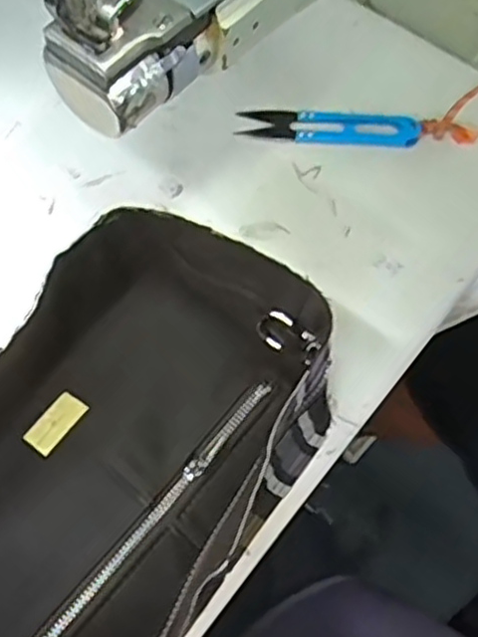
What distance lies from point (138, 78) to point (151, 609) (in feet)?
0.692

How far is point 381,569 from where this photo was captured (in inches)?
40.96

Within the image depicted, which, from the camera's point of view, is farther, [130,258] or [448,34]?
[448,34]

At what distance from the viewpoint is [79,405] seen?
34.4 cm

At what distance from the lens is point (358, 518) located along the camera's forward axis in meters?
1.100

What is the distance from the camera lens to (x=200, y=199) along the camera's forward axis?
402 mm

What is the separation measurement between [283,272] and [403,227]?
0.357 feet

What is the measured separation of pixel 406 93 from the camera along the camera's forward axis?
44.8 centimetres

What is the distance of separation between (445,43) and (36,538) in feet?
1.202

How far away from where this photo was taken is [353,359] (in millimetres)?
364

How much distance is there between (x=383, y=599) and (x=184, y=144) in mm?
301

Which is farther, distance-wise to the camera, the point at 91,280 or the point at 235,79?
the point at 235,79

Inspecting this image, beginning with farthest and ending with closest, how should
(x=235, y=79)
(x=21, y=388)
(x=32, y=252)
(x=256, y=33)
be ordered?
(x=235, y=79) → (x=32, y=252) → (x=21, y=388) → (x=256, y=33)

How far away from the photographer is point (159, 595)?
0.312m

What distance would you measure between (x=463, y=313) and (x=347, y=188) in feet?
0.317

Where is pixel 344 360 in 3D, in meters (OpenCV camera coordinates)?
(0.051, 0.020, 0.364)

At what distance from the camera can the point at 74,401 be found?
0.345 metres

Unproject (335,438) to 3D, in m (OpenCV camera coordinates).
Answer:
(0.044, 0.054, 0.347)

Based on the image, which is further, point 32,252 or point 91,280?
point 32,252

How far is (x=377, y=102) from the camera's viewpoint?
1.493ft

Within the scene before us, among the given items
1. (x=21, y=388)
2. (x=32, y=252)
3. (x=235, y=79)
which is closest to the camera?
(x=21, y=388)

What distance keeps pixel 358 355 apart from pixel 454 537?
0.796 meters

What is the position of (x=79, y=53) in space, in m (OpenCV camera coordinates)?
(-0.059, -0.097, 0.264)
